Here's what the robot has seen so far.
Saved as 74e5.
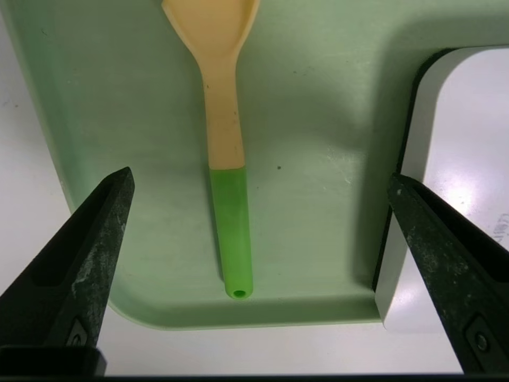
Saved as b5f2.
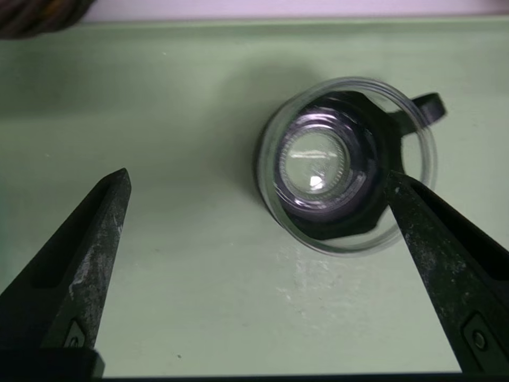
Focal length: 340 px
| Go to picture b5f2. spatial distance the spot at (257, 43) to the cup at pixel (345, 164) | 0.08 meters |
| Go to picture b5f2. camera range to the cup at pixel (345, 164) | 0.20 meters |
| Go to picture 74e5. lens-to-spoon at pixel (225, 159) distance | 0.13 meters |
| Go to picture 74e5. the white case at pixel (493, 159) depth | 0.12 meters |
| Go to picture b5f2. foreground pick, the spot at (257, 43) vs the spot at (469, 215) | the spot at (257, 43) |
